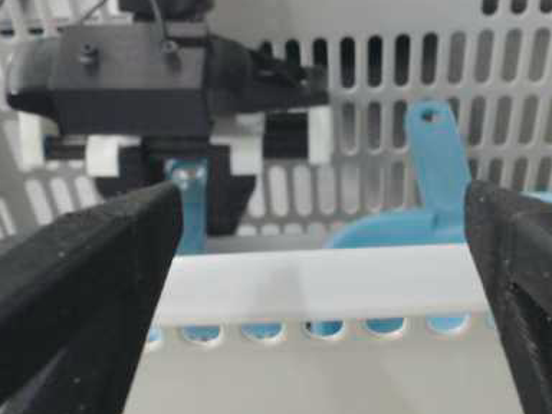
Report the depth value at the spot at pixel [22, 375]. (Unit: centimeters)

~9.5 centimeters

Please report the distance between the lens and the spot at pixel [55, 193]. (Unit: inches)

~22.5 inches

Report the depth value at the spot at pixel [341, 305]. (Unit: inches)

~8.5 inches

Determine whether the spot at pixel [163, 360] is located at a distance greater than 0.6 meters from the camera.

no

